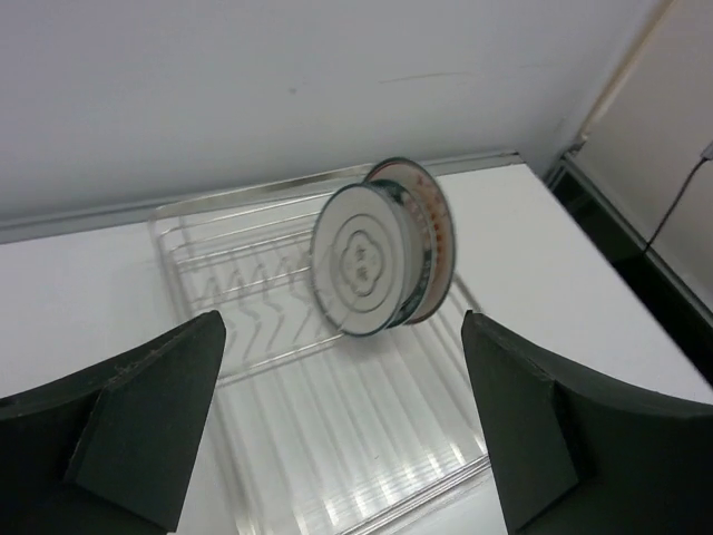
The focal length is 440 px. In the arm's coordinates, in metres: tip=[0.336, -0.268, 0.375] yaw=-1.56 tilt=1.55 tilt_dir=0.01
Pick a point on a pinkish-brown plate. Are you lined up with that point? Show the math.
Pinkish-brown plate: at (435, 211)
Where the gripper would land, going straight down: (284, 514)
Offset right in the image ≈ 0.121 m
Offset up in the image ≈ 0.253 m
Image right, in the arm's axes = (cos(yaw), sin(yaw)) = (cos(-1.56), sin(-1.56)) = (0.011, -1.000)
Image up, in the arm's axes = (-sin(yaw), cos(yaw)) = (1.000, 0.011)
Move = offset right × image right + offset up × image up = 0.121 × (0.011, -1.000) + 0.253 × (1.000, 0.011) = (0.254, -0.118) m
Target = tip + move = (0.336, -0.268) + (0.254, -0.118) = (0.590, -0.386) m
Length of the move = √(0.254² + (-0.118)²) = 0.280 m
Lined up (within 0.02 m)? 0.280 ≥ 0.02, so no
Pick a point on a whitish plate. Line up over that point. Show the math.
Whitish plate: at (362, 262)
Where the gripper would land, going straight down: (284, 514)
Offset right in the image ≈ 0.065 m
Offset up in the image ≈ 0.263 m
Image right, in the arm's axes = (cos(yaw), sin(yaw)) = (cos(-1.56), sin(-1.56)) = (0.011, -1.000)
Image up, in the arm's axes = (-sin(yaw), cos(yaw)) = (1.000, 0.011)
Move = offset right × image right + offset up × image up = 0.065 × (0.011, -1.000) + 0.263 × (1.000, 0.011) = (0.264, -0.062) m
Target = tip + move = (0.336, -0.268) + (0.264, -0.062) = (0.600, -0.330) m
Length of the move = √(0.264² + (-0.062)²) = 0.271 m
Lined up before the move (within 0.02 m)? 0.271 ≥ 0.02, so no
